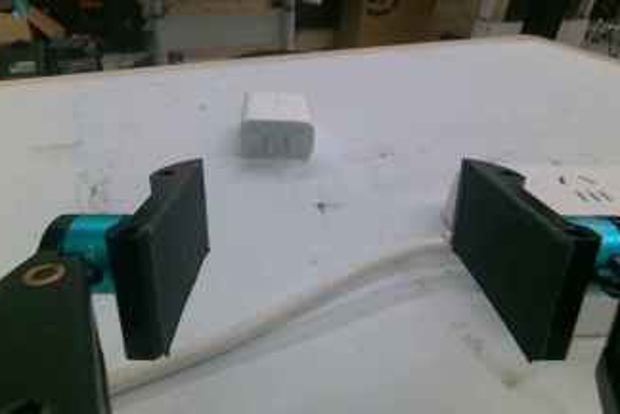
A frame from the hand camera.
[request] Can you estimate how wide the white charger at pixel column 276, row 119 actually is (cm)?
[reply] roughly 4.4 centimeters
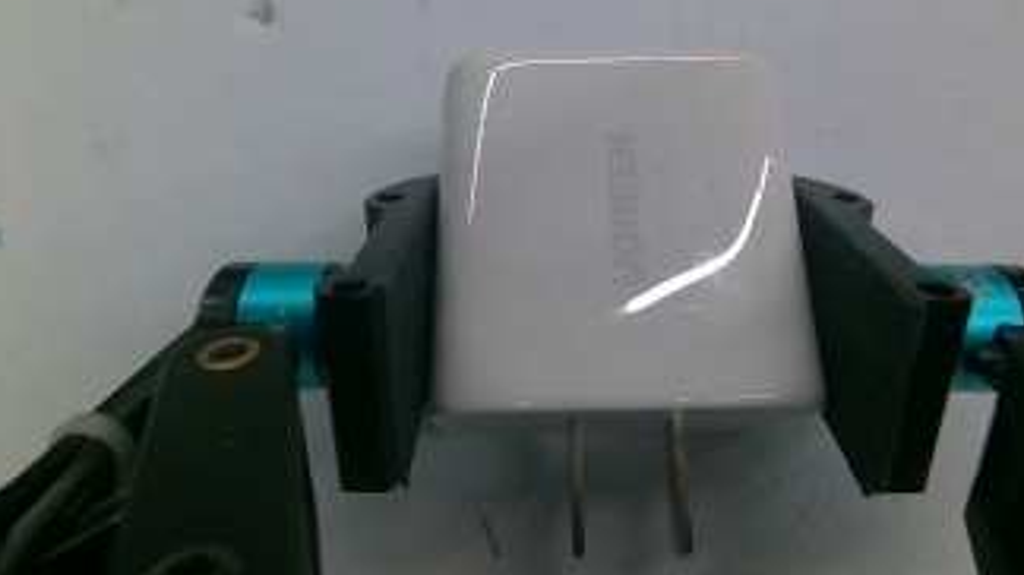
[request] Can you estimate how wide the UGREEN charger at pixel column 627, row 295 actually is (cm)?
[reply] roughly 4.2 centimeters
